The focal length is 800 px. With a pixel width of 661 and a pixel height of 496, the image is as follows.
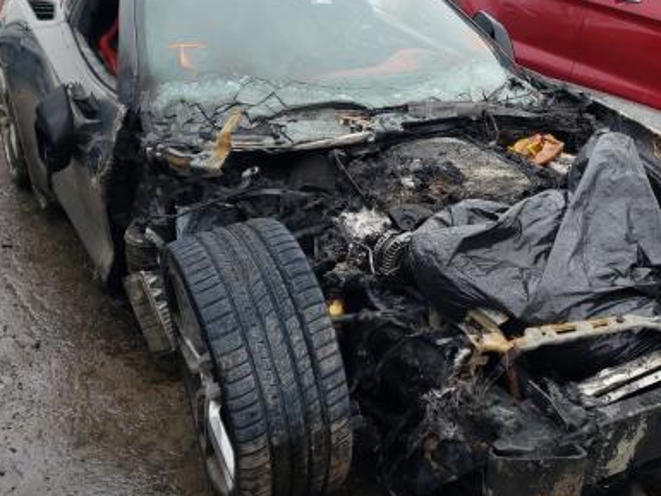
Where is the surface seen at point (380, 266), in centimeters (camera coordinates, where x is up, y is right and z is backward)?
(-5, 14, -226)

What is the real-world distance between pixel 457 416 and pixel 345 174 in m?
1.01

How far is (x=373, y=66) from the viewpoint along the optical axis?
327 centimetres

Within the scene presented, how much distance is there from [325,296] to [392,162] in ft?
2.12

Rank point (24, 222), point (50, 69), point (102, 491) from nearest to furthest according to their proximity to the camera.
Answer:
point (102, 491) < point (50, 69) < point (24, 222)

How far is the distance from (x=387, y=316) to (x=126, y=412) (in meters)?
1.20

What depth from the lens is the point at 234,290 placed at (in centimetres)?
209

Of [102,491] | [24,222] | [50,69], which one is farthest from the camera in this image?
[24,222]

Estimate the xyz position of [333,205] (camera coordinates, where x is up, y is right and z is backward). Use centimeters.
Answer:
(14, 1, -253)

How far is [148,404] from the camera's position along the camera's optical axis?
291 centimetres

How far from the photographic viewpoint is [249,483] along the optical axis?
204 centimetres

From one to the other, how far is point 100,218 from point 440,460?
1.70m

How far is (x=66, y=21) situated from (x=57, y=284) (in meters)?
1.27

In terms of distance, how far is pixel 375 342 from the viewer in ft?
7.07

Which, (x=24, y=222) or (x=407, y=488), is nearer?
(x=407, y=488)

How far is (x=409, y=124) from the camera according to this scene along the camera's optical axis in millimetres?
2885

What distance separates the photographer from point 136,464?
2.61m

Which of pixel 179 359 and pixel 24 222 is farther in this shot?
pixel 24 222

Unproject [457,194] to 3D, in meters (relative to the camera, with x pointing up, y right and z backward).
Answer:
(0.17, 0.41, -2.55)

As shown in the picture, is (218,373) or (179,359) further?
(179,359)

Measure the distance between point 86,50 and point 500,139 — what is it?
74.3 inches

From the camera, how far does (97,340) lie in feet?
10.9

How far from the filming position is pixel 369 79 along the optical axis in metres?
3.19
